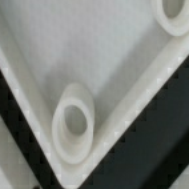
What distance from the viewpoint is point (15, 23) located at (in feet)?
0.620

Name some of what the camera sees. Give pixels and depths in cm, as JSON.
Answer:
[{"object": "white strip", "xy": [185, 184], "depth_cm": 18.8}, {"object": "tabletop", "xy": [85, 31], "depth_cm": 18.6}]

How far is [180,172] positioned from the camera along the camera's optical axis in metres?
0.205

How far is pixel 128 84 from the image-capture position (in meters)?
0.192

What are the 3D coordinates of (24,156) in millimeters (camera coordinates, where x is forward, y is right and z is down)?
(210, -66, 33)

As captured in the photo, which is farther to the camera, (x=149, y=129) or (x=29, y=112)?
(x=149, y=129)

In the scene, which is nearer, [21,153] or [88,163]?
[88,163]

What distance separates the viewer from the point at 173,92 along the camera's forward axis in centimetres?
19.2

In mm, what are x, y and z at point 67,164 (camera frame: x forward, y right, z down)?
(187, -24, 34)

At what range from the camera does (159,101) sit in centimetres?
19.4

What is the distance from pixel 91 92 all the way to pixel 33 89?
5.0 cm

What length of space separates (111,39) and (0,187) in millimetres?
117

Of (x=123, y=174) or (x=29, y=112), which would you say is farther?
(x=123, y=174)

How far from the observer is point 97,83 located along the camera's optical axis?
0.633 feet

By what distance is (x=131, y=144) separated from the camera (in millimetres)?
203

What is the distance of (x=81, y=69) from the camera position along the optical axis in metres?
0.192

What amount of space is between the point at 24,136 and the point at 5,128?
0.058 feet

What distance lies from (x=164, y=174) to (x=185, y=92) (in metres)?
0.052
